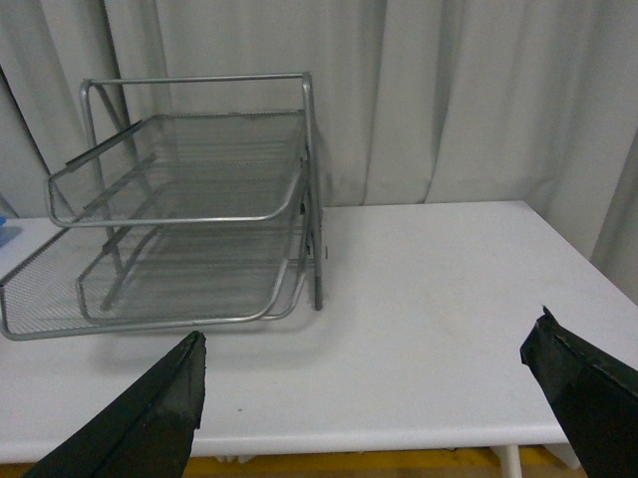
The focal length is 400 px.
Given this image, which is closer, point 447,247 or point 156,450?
point 156,450

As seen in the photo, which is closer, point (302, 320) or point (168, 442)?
point (168, 442)

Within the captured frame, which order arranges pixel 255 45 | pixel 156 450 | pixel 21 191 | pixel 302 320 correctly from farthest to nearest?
pixel 21 191 > pixel 255 45 > pixel 302 320 > pixel 156 450

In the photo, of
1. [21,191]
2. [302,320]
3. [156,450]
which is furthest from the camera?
[21,191]

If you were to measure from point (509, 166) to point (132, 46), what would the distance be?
650 millimetres

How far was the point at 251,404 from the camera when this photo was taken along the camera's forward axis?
1.297 feet

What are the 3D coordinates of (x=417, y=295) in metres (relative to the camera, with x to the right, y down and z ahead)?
(0.131, 0.069, 0.533)

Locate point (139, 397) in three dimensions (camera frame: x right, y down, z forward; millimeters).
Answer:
(-34, 29, 74)

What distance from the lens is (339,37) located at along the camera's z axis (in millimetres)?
596

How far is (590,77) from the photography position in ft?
1.966

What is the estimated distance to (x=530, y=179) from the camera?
717 mm

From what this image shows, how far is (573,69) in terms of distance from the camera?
606 millimetres

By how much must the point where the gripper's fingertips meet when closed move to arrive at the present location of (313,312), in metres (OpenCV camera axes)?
(-0.016, 0.065, 0.410)

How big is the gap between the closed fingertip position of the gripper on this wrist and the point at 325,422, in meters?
0.311

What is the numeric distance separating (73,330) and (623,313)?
614 mm

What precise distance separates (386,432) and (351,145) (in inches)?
18.80

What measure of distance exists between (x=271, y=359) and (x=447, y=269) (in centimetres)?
29.1

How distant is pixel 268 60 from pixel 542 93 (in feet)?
1.435

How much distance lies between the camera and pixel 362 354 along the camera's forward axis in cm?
44.7

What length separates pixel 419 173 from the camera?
0.717 m

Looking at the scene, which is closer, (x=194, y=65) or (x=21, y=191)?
(x=194, y=65)

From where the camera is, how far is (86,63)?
0.609 meters

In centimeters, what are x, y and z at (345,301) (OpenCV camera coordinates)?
(3.4, 7.6, 52.7)

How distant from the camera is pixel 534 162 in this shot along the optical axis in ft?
2.283

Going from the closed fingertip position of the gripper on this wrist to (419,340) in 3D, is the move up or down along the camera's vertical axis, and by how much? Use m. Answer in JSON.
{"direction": "down", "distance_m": 0.090}

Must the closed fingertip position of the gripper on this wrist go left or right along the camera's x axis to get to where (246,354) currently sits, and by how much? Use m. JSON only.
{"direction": "left", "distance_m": 0.091}

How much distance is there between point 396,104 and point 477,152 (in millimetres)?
170
